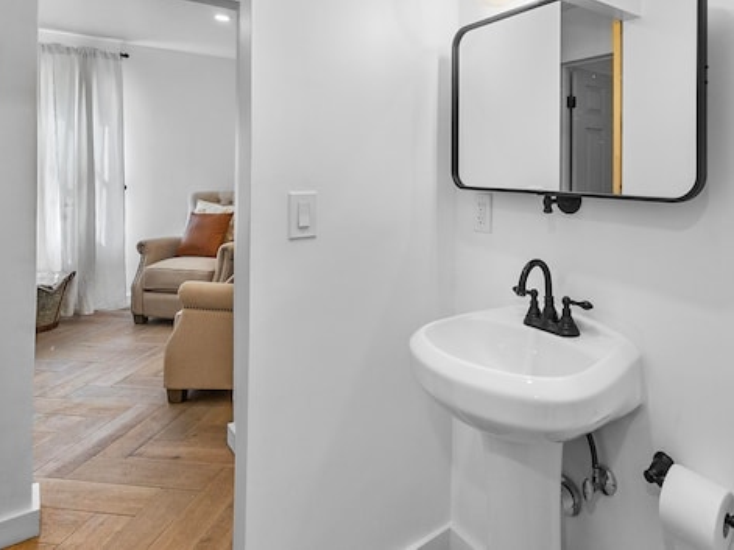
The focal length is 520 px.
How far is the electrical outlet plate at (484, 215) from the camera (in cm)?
161.5
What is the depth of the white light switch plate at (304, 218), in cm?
136.5
